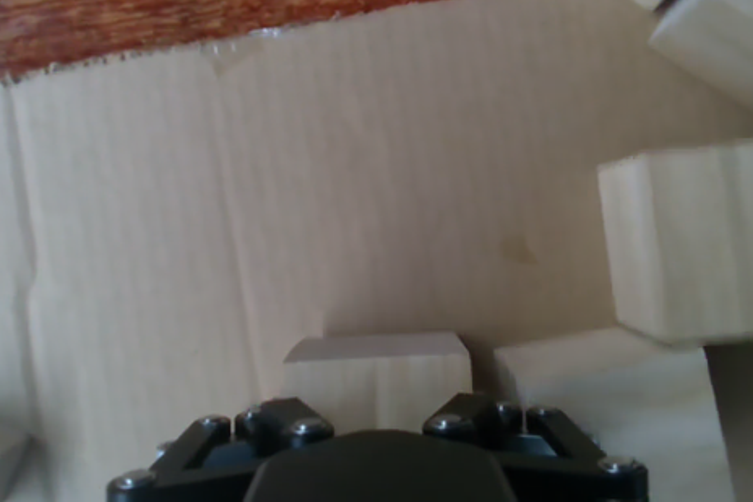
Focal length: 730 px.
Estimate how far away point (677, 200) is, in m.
0.237
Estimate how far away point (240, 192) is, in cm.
29.7
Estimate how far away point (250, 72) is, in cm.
30.0
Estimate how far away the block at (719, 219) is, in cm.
23.5
